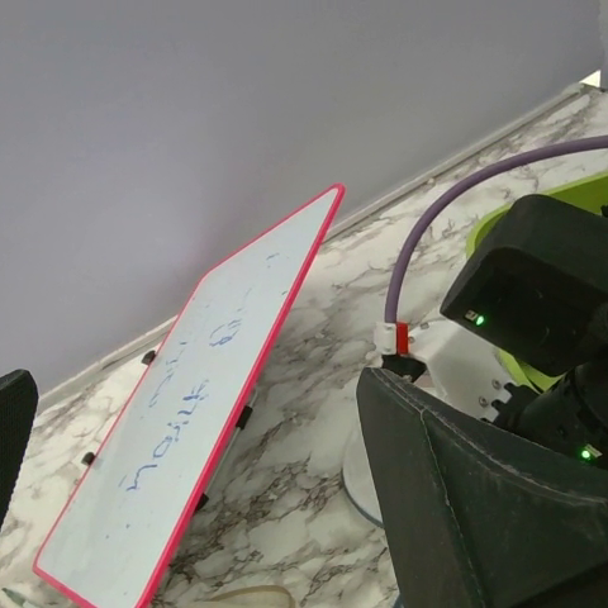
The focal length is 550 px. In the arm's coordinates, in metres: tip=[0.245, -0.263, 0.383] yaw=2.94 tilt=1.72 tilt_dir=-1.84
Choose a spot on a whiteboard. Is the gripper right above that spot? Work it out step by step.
Whiteboard: pixel (108, 547)
Where the gripper would land: below the image
Offset right in the image ≈ -0.199 m
Offset up in the image ≈ 0.103 m
Image right, in the arm's axes = (cos(yaw), sin(yaw)) = (cos(2.94), sin(2.94)) = (-0.980, 0.200)
Image up, in the arm's axes = (-sin(yaw), cos(yaw)) = (-0.200, -0.980)
Move = offset right · image right + offset up · image up = -0.199 · (-0.980, 0.200) + 0.103 · (-0.200, -0.980) = (0.174, -0.141) m
Goal = tip + move = (0.245, -0.263) + (0.174, -0.141) = (0.419, -0.404) m
Length of the move = √(0.174² + (-0.141)²) = 0.224 m
Lined up (within 0.02 m)? 0.224 ≥ 0.02, so no
